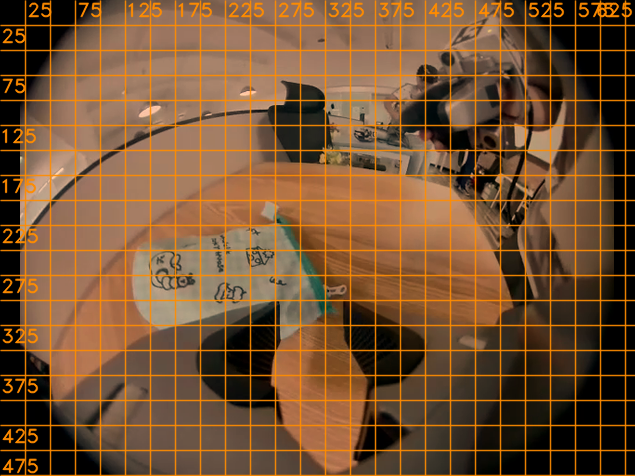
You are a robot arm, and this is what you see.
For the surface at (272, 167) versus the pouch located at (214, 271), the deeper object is the surface at (272, 167).
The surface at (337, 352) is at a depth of 98 mm.
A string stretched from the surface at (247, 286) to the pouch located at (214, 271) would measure 35 mm.
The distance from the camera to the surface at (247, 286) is 118 mm.
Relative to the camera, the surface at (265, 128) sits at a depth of 595 mm.
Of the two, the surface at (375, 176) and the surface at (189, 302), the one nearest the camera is the surface at (189, 302).
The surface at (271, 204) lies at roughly 232 mm from the camera.
